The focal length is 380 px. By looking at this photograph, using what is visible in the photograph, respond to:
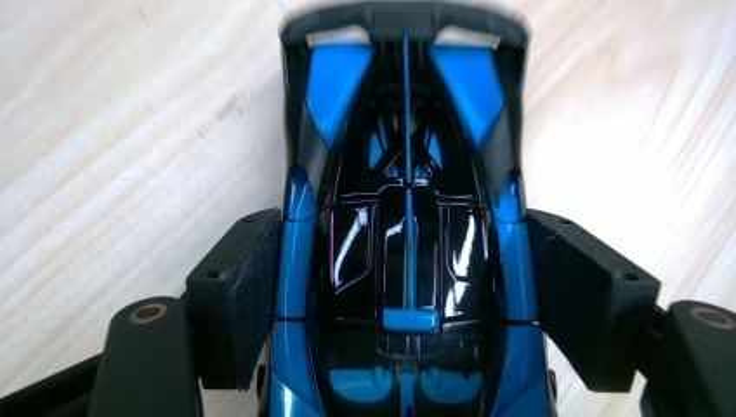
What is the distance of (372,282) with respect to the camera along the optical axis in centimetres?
8.0

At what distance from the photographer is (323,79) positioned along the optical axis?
0.09 metres

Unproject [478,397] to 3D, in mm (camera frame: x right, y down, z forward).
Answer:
(23, 39, 78)

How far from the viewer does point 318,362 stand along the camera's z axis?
79 millimetres

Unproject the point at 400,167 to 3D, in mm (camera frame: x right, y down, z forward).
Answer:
(7, -9, 85)

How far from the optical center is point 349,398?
0.08 meters

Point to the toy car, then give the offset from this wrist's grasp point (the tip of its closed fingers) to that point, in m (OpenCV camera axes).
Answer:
[405, 261], offset (-0.002, 0.004, -0.034)

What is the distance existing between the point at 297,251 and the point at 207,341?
0.03 m

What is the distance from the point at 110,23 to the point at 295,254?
128mm

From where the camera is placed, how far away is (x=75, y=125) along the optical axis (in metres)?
0.13

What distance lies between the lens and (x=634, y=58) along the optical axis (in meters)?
0.13

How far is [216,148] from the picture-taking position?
0.13m

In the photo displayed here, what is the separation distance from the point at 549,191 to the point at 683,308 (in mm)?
67

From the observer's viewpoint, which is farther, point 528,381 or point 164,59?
point 164,59

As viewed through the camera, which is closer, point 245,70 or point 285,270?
point 285,270

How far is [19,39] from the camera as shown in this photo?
140 mm

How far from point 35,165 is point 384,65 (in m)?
0.13

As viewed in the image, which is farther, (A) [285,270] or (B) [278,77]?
(B) [278,77]
